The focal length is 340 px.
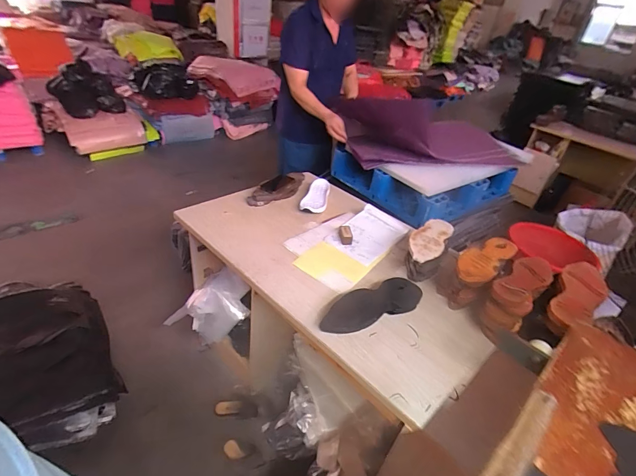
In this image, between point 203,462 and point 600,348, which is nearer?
point 600,348

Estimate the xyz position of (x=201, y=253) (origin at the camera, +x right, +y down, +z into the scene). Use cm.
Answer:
(-46.1, 6.1, 136.0)

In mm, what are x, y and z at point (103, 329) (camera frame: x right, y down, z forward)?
(-882, 379, 1410)

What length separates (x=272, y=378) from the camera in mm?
1429

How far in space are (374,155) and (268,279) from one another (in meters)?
0.771

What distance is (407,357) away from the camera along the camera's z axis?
837mm

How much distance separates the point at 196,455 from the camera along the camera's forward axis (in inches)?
48.39

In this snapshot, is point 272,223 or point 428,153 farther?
point 428,153

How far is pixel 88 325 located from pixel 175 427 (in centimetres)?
55.2

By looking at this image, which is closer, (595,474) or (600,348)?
(595,474)

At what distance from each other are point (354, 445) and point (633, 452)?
2.547 feet

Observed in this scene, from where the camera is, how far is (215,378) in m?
1.491

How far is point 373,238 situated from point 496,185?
0.903 metres

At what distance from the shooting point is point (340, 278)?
1.049 meters

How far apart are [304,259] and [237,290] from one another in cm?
40.8

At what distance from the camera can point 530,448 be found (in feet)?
1.589

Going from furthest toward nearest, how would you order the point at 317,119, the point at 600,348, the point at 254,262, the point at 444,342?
the point at 317,119 > the point at 254,262 > the point at 444,342 > the point at 600,348

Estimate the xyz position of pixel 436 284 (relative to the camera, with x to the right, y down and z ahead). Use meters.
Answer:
(0.367, 0.144, 1.064)

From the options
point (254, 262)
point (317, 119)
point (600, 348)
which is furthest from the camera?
point (317, 119)

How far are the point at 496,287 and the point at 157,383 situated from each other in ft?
4.473

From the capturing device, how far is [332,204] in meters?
1.378

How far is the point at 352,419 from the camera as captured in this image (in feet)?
3.754

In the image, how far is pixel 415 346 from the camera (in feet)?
2.857
